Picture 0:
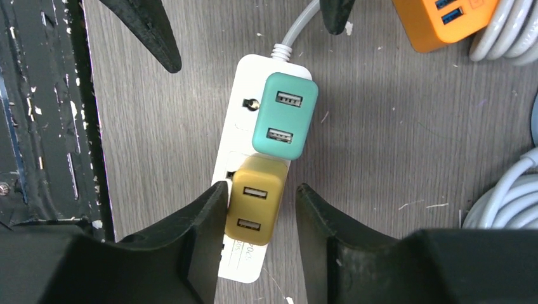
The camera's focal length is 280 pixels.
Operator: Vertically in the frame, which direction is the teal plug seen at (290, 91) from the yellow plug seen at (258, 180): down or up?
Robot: Up.
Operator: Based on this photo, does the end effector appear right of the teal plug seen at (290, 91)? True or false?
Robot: False.
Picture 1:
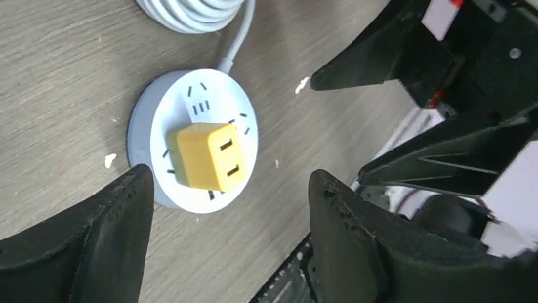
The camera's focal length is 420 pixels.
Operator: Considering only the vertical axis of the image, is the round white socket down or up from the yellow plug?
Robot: Up.
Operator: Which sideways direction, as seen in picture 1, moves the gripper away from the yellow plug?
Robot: Right.
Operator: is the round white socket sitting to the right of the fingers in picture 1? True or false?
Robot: False.
